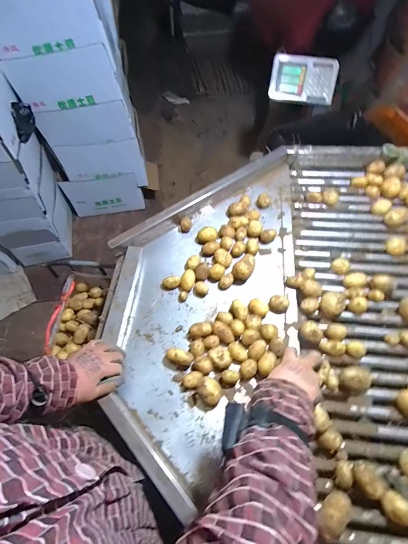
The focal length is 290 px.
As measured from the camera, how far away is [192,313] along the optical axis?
0.655m

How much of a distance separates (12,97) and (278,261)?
1.101m

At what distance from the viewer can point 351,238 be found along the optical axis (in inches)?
28.55

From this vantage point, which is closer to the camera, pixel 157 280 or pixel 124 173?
pixel 157 280

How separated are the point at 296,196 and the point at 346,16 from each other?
3.282 ft

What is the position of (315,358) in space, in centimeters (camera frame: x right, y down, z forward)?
(19.4, 15.1, 51.4)

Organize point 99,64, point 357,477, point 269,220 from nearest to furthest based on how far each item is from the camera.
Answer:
1. point 357,477
2. point 269,220
3. point 99,64

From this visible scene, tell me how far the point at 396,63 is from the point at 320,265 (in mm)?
1467

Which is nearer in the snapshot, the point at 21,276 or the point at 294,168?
the point at 294,168

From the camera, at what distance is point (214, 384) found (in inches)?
21.74

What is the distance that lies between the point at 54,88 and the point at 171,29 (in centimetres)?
168.0

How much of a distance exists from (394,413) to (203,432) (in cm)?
34.8

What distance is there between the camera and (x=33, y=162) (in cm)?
114.3

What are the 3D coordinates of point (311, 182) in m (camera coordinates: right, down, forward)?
(0.303, -0.253, 0.829)

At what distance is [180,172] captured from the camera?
1.835m

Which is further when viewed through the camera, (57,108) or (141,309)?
(57,108)

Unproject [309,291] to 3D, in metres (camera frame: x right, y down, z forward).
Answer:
(0.221, 0.041, 0.621)

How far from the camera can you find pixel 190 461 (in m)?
0.515

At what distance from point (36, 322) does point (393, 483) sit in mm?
1436

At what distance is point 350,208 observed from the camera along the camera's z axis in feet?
2.516

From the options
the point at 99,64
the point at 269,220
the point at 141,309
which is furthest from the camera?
the point at 99,64

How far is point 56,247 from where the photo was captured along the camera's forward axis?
4.688 feet

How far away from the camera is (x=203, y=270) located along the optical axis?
0.683 m
